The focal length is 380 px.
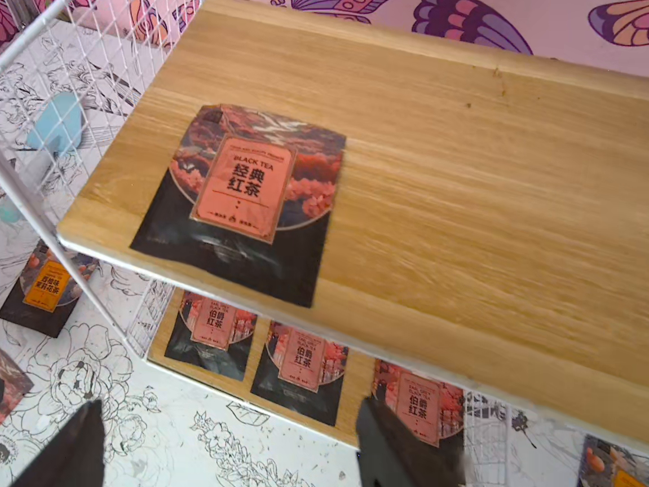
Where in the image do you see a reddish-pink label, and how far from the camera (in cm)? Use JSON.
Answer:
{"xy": [246, 198], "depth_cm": 16.9}

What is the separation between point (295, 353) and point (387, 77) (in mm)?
251

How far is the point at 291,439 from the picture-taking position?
365 mm

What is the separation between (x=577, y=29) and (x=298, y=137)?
422 mm

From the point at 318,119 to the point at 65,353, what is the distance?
33.4 centimetres

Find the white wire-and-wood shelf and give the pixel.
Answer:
(490, 169)

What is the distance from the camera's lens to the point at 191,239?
15.5cm

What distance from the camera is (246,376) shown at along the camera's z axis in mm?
363

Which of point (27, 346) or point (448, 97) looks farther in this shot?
point (27, 346)

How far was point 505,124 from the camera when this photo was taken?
225 mm

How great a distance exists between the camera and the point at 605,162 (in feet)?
0.730

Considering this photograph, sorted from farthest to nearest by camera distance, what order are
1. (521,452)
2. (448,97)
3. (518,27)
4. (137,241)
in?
(518,27) > (521,452) > (448,97) > (137,241)

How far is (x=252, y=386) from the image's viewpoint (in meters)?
0.361

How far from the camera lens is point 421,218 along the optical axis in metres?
0.185

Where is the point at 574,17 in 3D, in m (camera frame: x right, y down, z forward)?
(0.253, -0.223, 0.458)

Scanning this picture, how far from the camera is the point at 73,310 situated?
0.359 metres

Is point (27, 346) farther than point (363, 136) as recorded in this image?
Yes

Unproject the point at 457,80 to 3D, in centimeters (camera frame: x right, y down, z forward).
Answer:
(7.2, -8.8, 23.7)

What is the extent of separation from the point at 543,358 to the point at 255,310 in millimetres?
106
